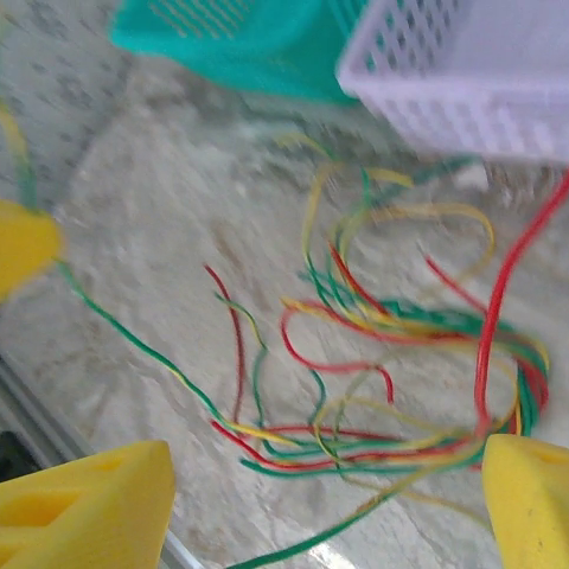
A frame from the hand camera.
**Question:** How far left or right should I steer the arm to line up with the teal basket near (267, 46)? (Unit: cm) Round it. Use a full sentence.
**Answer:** With respect to the gripper tips, the lateral displacement of the teal basket near (267, 46) is 3 cm to the left.

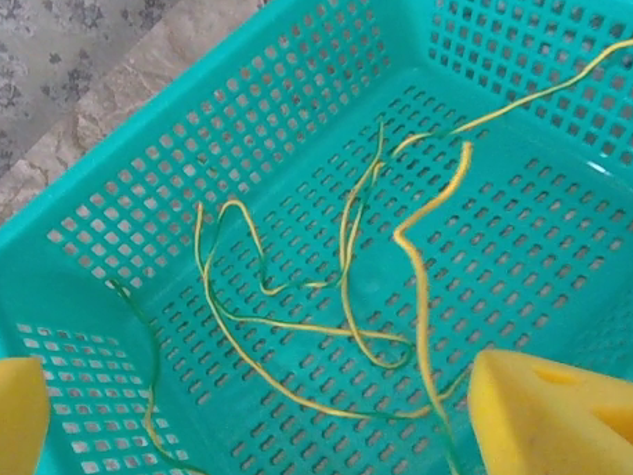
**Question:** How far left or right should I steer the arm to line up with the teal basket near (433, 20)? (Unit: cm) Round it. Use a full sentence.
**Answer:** With respect to the gripper tips, the lateral displacement of the teal basket near (433, 20) is 12 cm to the right.

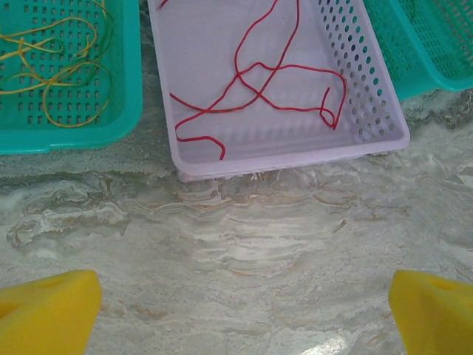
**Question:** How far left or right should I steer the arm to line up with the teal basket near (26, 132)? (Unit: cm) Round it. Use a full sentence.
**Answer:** With respect to the gripper tips, the lateral displacement of the teal basket near (26, 132) is 15 cm to the left.

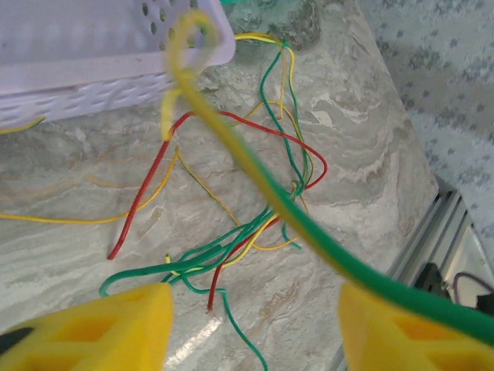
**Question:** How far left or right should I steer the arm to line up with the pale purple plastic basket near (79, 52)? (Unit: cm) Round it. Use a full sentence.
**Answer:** With respect to the gripper tips, the lateral displacement of the pale purple plastic basket near (79, 52) is 12 cm to the left.

